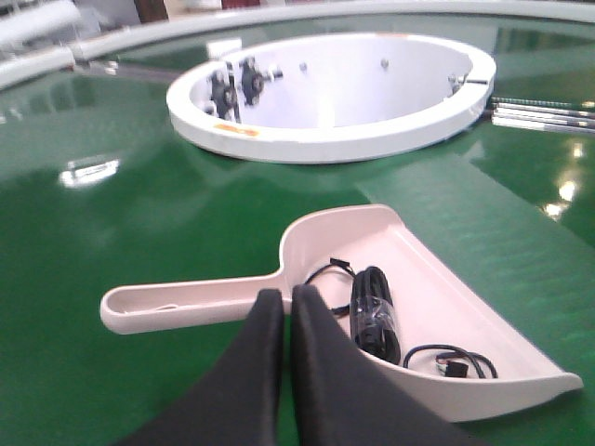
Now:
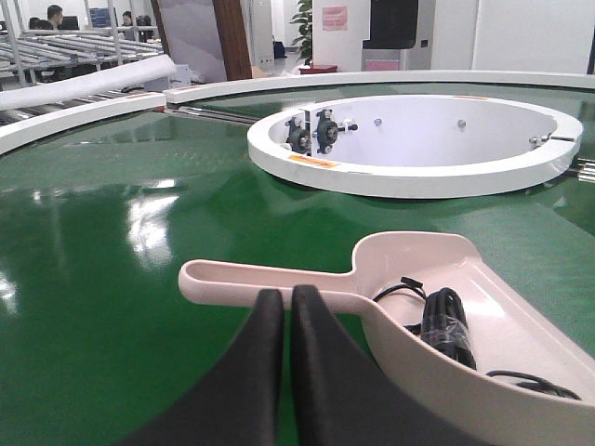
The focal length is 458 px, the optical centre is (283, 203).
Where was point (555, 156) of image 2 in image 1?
[470, 103]
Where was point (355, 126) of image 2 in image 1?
[280, 74]
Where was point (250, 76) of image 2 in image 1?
[165, 15]
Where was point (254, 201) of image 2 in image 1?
[180, 178]
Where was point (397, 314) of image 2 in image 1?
[329, 294]
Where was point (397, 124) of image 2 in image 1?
[322, 68]
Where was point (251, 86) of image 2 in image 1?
[167, 32]
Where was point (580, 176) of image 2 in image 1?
[494, 118]
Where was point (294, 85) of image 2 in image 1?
[213, 26]
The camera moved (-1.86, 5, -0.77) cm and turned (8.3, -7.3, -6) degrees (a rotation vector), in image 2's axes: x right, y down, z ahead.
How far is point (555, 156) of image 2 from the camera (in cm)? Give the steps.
Same point in image 1: (470, 103)
Lens distortion: small
Without the rotation = (470, 103) rotated by (-8.3, 7.3, 6) degrees = (545, 191)
Shift in y = 191 - 156 = 35 px
Pixels from centre = 191 - 203 = -12 px
Depth = (focal length · move down - pixels from centre · move ahead) / shift = (458 · 5 - (-12) · (-0.77)) / 35 = (2290 - 9.24) / 35 = 2280.76 / 35 = 65.2 cm
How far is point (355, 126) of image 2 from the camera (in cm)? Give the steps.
Same point in image 1: (280, 74)
Lens distortion: small
Without the rotation = (280, 74) rotated by (-8.3, 7.3, 6) degrees = (348, 146)
Shift in y = 146 - 126 = 20 px
Pixels from centre = 146 - 203 = -57 px
Depth = (focal length · move down - pixels from centre · move ahead) / shift = (458 · 5 - (-57) · (-0.77)) / 20 = (2290 - 43.89) / 20 = 2246.11 / 20 = 112.3 cm
